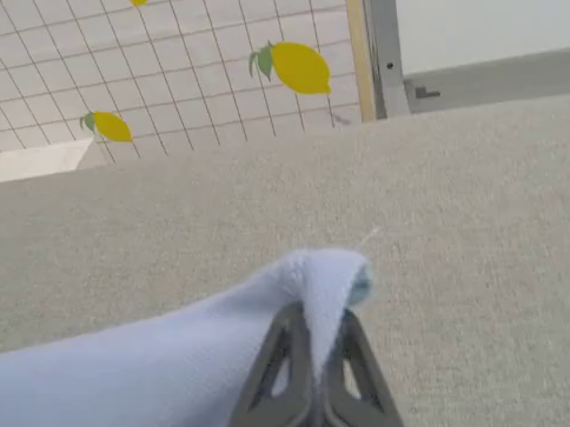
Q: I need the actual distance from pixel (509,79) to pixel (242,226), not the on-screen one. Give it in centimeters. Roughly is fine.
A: 89 cm
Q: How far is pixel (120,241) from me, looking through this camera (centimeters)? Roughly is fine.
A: 37 cm
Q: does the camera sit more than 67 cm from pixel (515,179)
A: no
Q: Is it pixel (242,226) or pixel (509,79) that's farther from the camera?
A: pixel (509,79)
